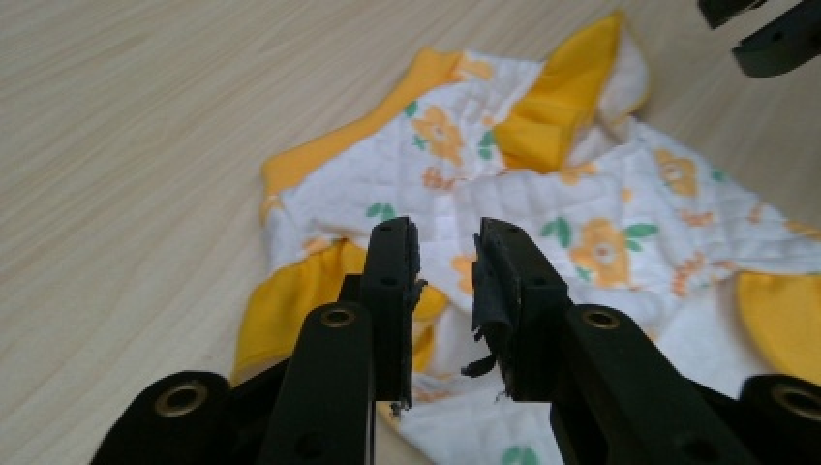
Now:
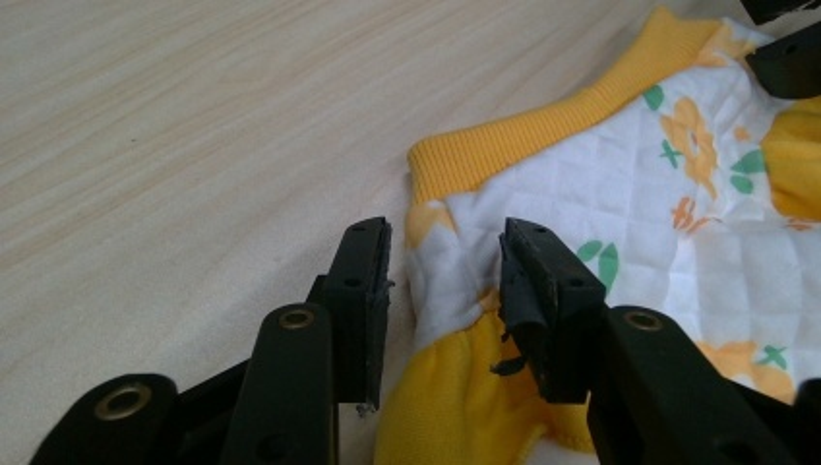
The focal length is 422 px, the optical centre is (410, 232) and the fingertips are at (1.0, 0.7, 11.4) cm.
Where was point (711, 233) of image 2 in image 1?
[457, 187]
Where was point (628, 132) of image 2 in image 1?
[392, 133]
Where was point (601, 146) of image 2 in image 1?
[376, 144]
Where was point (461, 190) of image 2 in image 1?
[288, 186]
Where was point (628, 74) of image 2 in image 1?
[400, 96]
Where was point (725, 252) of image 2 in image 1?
[464, 197]
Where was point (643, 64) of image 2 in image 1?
[409, 88]
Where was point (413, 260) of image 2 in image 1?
[264, 234]
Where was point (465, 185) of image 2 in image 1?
[291, 182]
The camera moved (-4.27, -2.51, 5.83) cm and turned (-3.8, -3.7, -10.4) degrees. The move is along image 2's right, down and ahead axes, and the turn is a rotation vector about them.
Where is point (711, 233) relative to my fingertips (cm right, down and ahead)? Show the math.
In image 1: (457, 187)
Lens distortion: small
Corrected for the turn = (457, 187) rotated by (3.8, 3.7, 10.4) degrees = (495, 170)
Shift in x = 495 − 711 = -216 px
Pixels from centre = 495 − 410 = 85 px
Depth = (focal length × move right − pixels from centre × move ahead) / shift = (422 × (-4.27) − 85 × 5.83) / (-216) = (-1801.94 − 495.55) / (-216) = -2297.49 / (-216) = 10.6 cm
Right of the camera = (x − centre x) × depth / focal length = (711 − 410) × 10.6 / 422 = 7.6 cm
Down from the camera = (y − centre y) × depth / focal length = (233 − 232) × 10.6 / 422 = 0.0 cm
From the fingertips = (right, down, depth) − fingertips = (7.6, 0.0, 10.6) − (1.0, 0.7, 11.4) = (6.6, -0.7, -0.8) cm
If I closed now, would that point be between the fingertips? no
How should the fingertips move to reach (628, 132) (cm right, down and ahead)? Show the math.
In image 1: (392, 133)
Lens distortion: small
Corrected for the turn = (392, 133) rotated by (3.8, 3.7, 10.4) degrees = (440, 104)
Shift in x = 440 − 628 = -188 px
Pixels from centre = 440 − 410 = 30 px
Depth = (focal length × move right − pixels from centre × move ahead) / shift = (422 × (-4.27) − 30 × 5.83) / (-188) = (-1801.94 − 174.9) / (-188) = -1976.84 / (-188) = 10.5 cm
Right of the camera = (x − centre x) × depth / focal length = (628 − 410) × 10.5 / 422 = 5.4 cm
Down from the camera = (y − centre y) × depth / focal length = (132 − 232) × 10.5 / 422 = -2.5 cm
From the fingertips = (right, down, depth) − fingertips = (5.4, -2.5, 10.5) − (1.0, 0.7, 11.4) = (4.4, -3.2, -0.9) cm
If I closed now, would that point be between the fingertips? no
